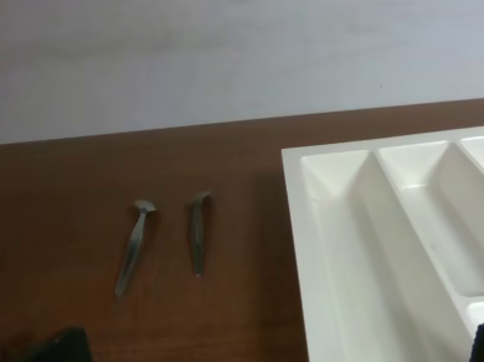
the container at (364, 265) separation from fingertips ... 0.264 metres
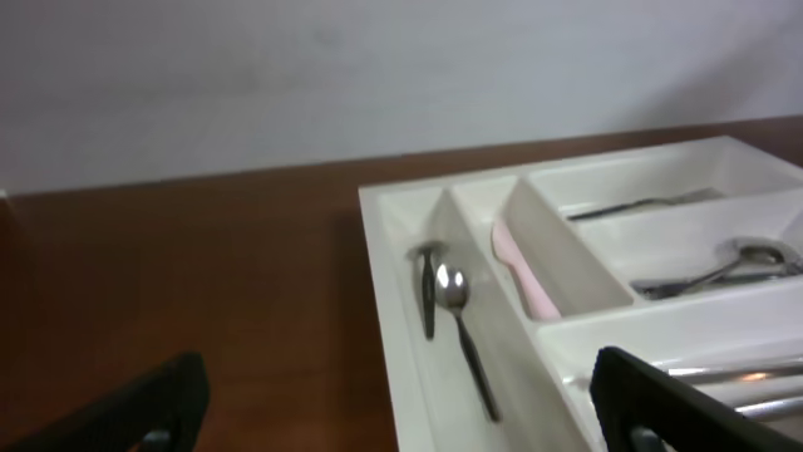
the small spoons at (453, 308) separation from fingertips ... 0.250 metres
